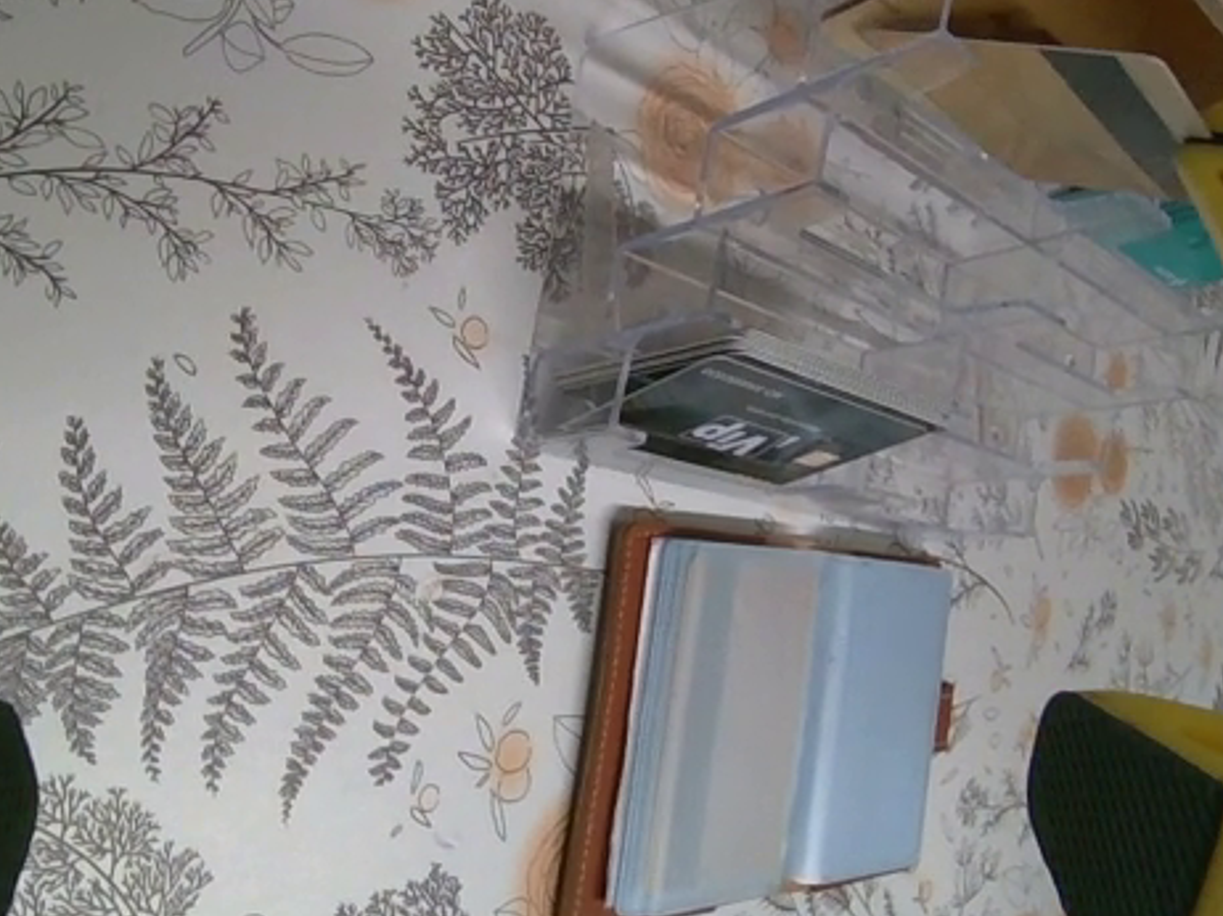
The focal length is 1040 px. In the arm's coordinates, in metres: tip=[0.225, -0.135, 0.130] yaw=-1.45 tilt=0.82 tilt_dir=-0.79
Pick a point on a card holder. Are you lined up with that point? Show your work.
Card holder: pixel (586, 914)
Where the gripper would land if lowered vertically: (104, 570)
Gap right in the picture ≈ 0.114 m
Gap up in the picture ≈ -0.099 m
Picture right, in the arm's axes = (cos(yaw), sin(yaw)) = (cos(-1.45), sin(-1.45)) = (0.121, -0.993)
Picture up, in the arm's axes = (-sin(yaw), cos(yaw)) = (0.993, 0.121)
Move = gap right · picture right + gap up · picture up = 0.114 · (0.121, -0.993) + (-0.099) · (0.993, 0.121) = (-0.085, -0.125) m
Goal = tip + move = (0.225, -0.135) + (-0.085, -0.125) = (0.140, -0.260) m
Distance to move = √((-0.085)² + (-0.125)²) = 0.151 m
Lined up (within 0.02 m)? 0.151 ≥ 0.02, so no
